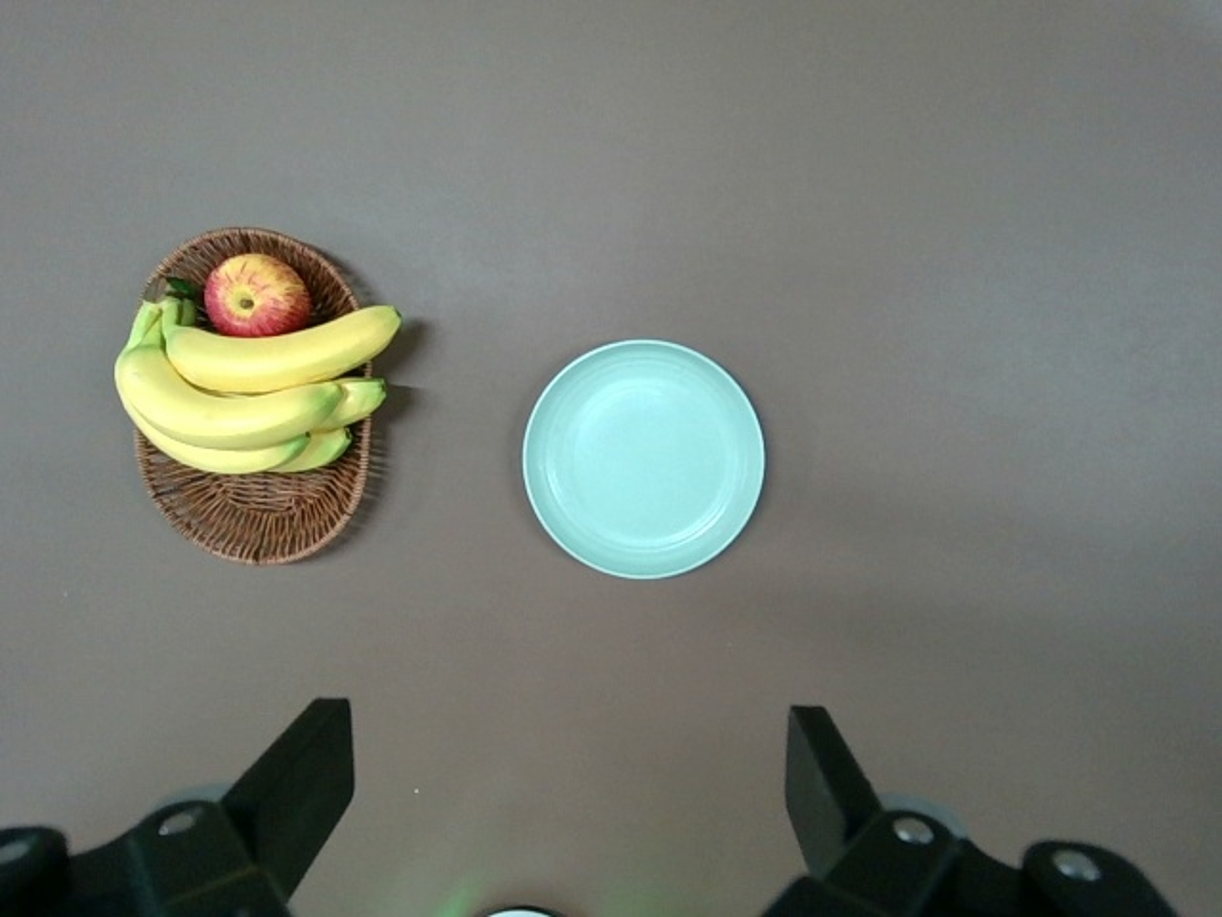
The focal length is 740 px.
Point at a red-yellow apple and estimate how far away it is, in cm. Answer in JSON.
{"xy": [256, 297], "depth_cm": 56.2}
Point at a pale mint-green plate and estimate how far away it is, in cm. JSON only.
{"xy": [642, 449], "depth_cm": 62.9}
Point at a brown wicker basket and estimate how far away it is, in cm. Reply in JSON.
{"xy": [264, 516], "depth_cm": 65.3}
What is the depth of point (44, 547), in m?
0.680
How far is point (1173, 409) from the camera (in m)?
0.602
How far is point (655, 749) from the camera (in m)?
0.671
